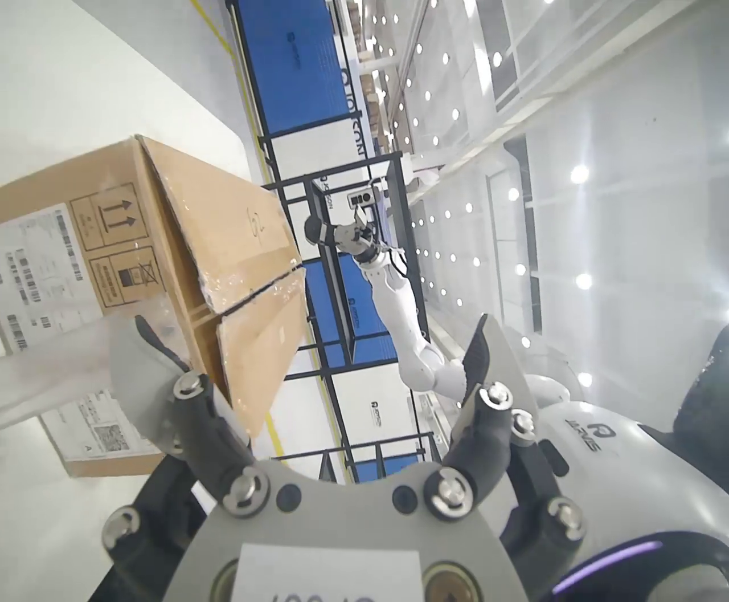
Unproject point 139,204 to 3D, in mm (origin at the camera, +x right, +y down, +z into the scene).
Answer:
(-122, -59, 153)

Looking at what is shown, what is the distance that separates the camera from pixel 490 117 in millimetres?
4322

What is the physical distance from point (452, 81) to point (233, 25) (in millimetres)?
3857

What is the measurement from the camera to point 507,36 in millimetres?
3772

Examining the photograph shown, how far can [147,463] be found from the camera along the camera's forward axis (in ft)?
0.688

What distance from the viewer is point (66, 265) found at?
16.1 centimetres

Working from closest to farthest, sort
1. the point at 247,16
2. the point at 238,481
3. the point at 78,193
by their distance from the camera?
the point at 238,481 → the point at 78,193 → the point at 247,16

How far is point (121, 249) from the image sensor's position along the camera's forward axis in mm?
159

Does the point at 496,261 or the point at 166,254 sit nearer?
the point at 166,254

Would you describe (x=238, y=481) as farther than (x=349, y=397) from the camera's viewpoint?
No

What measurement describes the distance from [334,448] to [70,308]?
5.864 feet

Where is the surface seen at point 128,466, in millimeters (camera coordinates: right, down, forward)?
(-181, 132, 212)

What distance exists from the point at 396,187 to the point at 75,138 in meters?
0.923

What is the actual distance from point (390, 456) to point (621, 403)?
3.567 m

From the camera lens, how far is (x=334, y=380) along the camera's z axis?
3.314 metres

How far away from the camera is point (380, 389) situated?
3286 millimetres

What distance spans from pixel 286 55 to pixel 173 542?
12.492 ft

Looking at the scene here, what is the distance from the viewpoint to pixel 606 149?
340.5 centimetres

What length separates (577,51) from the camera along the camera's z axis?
3125 millimetres

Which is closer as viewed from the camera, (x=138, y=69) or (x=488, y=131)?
(x=138, y=69)

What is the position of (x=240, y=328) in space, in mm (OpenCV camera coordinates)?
(-87, 18, 220)

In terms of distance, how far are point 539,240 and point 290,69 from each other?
14.751 feet

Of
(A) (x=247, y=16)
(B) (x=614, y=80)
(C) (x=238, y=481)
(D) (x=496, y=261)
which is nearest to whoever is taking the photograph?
(C) (x=238, y=481)
